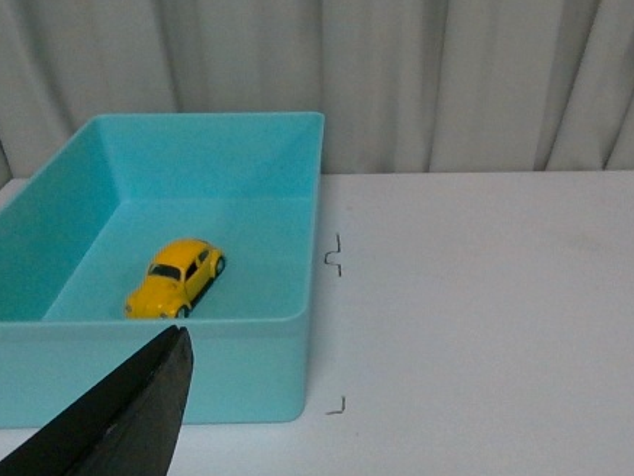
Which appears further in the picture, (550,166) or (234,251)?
(550,166)

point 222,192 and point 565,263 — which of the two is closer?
point 565,263

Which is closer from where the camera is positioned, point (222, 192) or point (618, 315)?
point (618, 315)

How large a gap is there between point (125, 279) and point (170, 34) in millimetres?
245

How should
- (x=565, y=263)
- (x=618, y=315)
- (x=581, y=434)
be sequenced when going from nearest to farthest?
(x=581, y=434), (x=618, y=315), (x=565, y=263)

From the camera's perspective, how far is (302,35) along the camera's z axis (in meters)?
0.57

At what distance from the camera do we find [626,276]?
516 mm

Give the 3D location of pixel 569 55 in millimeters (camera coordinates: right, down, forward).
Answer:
(264, -190, 577)

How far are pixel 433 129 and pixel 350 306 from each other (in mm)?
244

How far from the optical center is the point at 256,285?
51.1cm

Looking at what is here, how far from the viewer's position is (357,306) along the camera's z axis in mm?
489

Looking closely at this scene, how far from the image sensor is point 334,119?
0.62 m

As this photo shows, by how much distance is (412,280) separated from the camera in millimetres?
518

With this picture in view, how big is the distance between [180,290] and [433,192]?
0.33 m

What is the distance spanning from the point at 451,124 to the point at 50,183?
0.40m

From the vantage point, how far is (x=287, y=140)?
1.943 feet

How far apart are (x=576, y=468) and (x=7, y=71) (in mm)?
612

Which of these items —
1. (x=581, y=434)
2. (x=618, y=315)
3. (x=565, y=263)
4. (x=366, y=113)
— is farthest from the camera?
(x=366, y=113)

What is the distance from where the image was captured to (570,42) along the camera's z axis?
1.867ft

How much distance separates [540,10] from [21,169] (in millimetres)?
577

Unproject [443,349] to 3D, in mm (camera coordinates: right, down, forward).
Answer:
(98, 86, 447)

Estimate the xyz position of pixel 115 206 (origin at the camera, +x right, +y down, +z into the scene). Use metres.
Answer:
(-0.213, -0.034, 0.632)

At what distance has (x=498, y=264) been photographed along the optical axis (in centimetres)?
53.6
